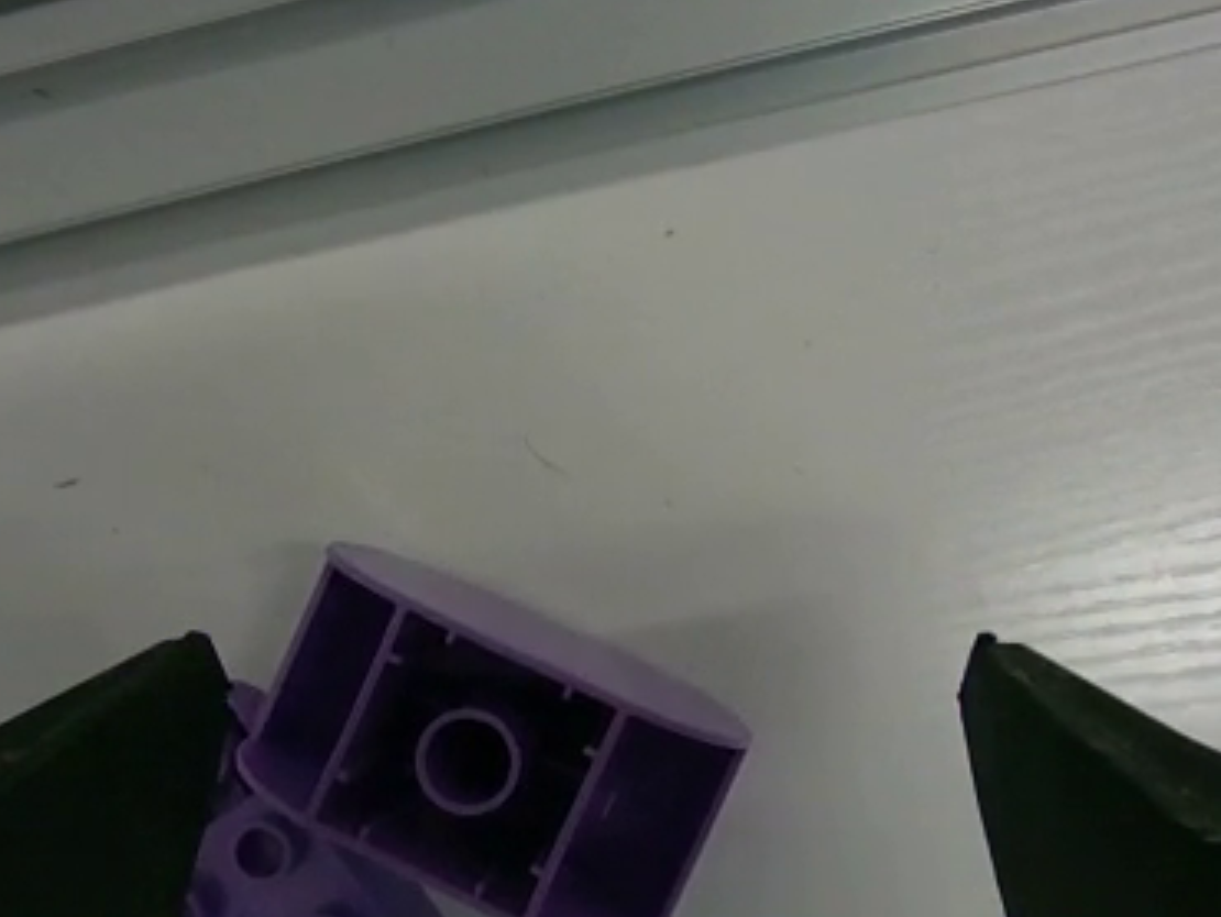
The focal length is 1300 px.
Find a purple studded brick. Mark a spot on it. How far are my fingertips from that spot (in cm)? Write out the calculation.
Where the fingertips would meet: at (587, 673), depth ≈ 14.9 cm
Purple studded brick: at (470, 740), depth ≈ 17.2 cm
Ahead = object depth - fingertip depth = 17.2 - 14.9 = 2.3 cm
Right of the fingertips ≈ -1.7 cm
Down from the fingertips ≈ 1.2 cm
Total distance = sqrt(ahead^2 + right^2 + down^2) = sqrt(2.3^2 + (-1.7)^2 + 1.2^2) = 3.1 cm
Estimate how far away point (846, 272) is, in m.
0.196
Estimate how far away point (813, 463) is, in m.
0.195
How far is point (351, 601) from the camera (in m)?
0.176
